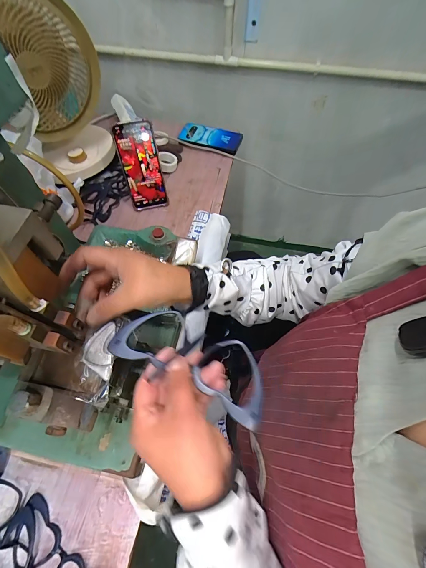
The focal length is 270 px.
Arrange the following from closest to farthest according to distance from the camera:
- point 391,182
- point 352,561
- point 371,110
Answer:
point 352,561 < point 371,110 < point 391,182

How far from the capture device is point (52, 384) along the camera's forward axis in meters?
0.267

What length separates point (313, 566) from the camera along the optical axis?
0.613ft

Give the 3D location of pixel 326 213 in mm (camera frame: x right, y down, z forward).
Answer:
(534, -332, 1272)

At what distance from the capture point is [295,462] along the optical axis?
8.75 inches

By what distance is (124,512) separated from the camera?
14.09 inches

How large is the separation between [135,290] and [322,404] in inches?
7.85

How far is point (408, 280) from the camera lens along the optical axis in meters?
0.219

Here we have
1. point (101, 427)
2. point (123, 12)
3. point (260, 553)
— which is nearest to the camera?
point (260, 553)

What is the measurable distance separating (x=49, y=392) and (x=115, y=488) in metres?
0.214

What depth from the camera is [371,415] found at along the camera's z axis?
7.88 inches

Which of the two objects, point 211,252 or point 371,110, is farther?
point 371,110

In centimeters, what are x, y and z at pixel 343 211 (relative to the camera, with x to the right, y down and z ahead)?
(61.5, -34.2, 126.8)

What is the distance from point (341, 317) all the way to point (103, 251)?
0.243 metres

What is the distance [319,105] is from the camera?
0.847 m

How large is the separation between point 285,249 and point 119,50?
3.609 ft

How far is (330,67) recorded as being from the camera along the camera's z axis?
751 mm

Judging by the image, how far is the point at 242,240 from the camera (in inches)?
58.38

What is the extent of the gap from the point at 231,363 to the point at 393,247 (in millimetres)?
668

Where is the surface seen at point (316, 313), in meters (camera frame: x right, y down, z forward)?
(0.118, 0.033, 0.308)

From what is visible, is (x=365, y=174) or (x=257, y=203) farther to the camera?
(x=257, y=203)

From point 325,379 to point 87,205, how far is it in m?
0.588

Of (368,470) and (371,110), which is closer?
(368,470)
